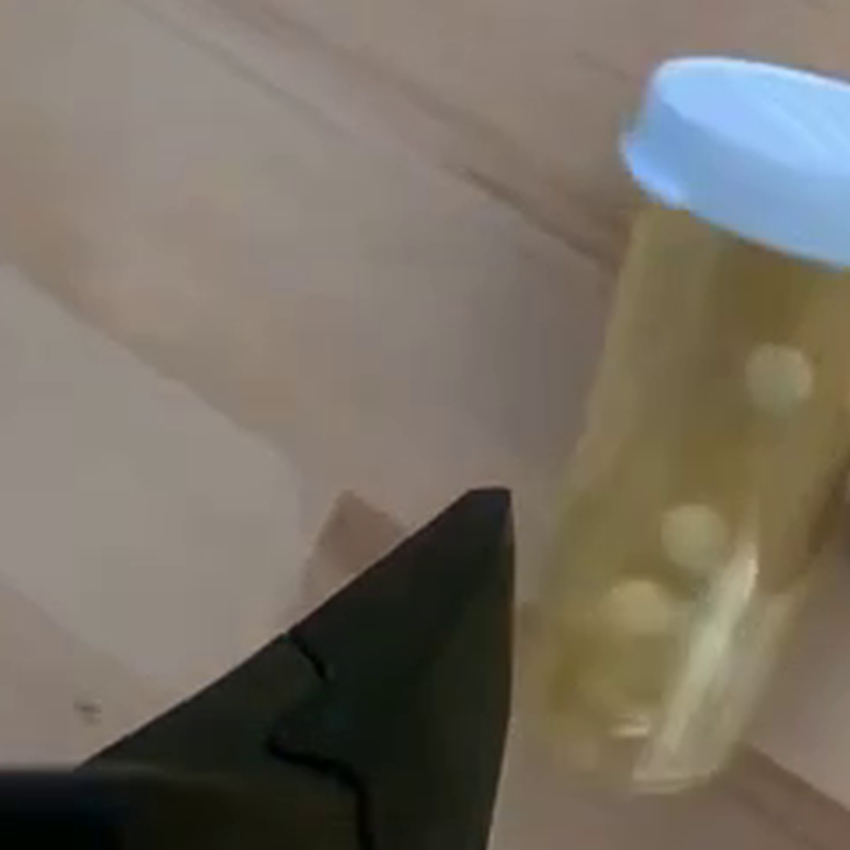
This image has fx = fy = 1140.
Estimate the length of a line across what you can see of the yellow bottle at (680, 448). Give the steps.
Actual size ≈ 6.5 cm
Edge pixels: (551, 730), (849, 85)
Size in the image = sqrt((849 - 551)^2 + (730 - 85)^2) = 711 px
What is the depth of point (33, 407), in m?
0.132
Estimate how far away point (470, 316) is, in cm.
11.2
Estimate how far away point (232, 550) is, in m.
0.131
